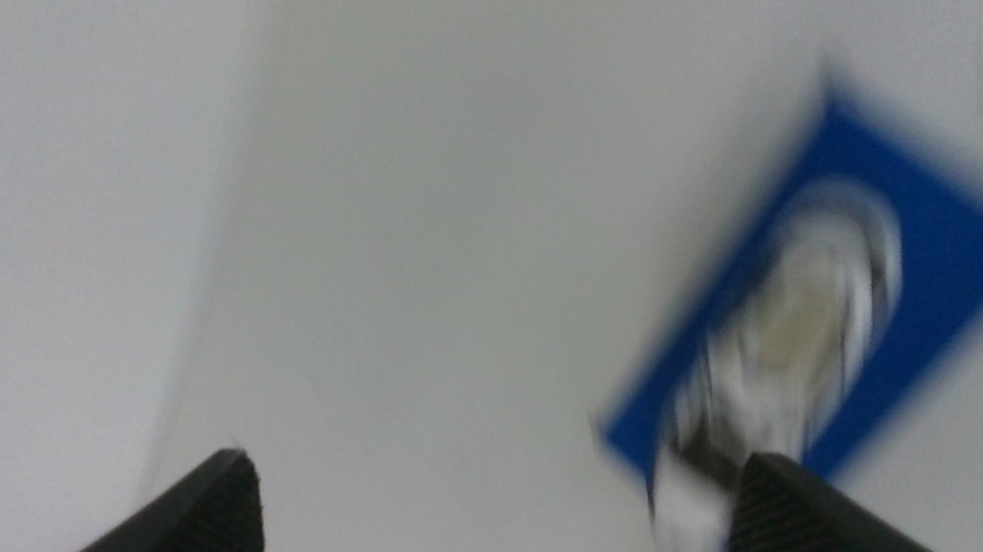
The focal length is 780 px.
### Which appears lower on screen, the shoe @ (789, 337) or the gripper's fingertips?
In the camera image, the gripper's fingertips appear lower than the shoe @ (789, 337).

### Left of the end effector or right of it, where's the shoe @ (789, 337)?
For the shoe @ (789, 337), it's right.

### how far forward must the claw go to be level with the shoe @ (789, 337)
Something like 167 mm.

